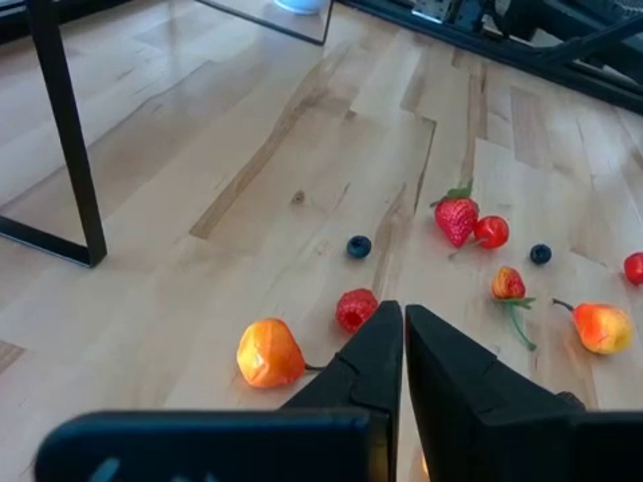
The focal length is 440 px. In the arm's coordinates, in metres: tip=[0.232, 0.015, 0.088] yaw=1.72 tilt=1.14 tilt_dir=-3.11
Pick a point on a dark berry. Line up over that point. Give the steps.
Dark berry: pixel (358, 248)
Where the gripper would land: (319, 474)
Gap right in the picture: about 0.014 m
Gap up in the picture: about 0.139 m
Picture right, in the arm's axes = (cos(yaw), sin(yaw)) = (cos(1.72), sin(1.72)) = (-0.149, 0.989)
Picture up, in the arm's axes = (-sin(yaw), cos(yaw)) = (-0.989, -0.149)
Move = gap right * picture right + gap up * picture up = 0.014 * (-0.149, 0.989) + 0.139 * (-0.989, -0.149) = (-0.140, -0.007) m
Goal = tip + move = (0.232, 0.015) + (-0.140, -0.007) = (0.092, 0.008) m
Length of the move = sqrt((-0.140)^2 + (-0.007)^2) = 0.140 m
Lined up already (within 0.02 m)? 0.140 >= 0.02, so no
